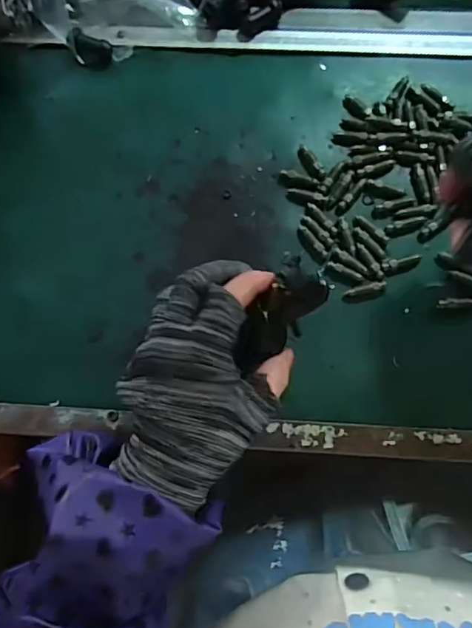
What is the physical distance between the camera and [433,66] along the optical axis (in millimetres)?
373

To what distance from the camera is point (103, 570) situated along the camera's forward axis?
237 millimetres

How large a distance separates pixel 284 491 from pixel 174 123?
0.312 metres

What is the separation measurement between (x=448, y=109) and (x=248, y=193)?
0.513 feet

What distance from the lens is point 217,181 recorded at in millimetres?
366

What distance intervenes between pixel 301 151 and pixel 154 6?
15.5cm

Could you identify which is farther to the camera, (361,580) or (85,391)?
(85,391)

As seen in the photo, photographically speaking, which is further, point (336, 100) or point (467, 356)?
point (336, 100)

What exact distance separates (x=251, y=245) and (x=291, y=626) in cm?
23.0

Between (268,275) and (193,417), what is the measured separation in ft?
0.285

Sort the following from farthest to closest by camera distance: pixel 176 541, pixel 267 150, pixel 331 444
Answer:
pixel 267 150 → pixel 331 444 → pixel 176 541

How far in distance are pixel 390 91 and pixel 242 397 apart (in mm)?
255

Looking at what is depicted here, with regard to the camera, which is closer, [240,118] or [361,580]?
[361,580]

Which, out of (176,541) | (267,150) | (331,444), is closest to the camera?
(176,541)

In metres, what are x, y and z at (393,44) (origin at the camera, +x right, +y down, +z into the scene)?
(0.118, -0.202, 0.380)

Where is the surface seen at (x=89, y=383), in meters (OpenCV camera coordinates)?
(-0.101, 0.048, 0.350)

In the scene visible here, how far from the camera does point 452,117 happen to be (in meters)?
0.359

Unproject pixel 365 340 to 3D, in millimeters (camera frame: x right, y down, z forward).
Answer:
(88, 18, 346)

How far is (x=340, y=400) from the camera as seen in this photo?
33.7 cm

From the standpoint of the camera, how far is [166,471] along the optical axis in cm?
25.0

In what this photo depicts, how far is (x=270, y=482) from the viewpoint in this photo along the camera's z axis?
447 millimetres

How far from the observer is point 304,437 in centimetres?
33.4

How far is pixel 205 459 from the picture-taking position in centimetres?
24.8
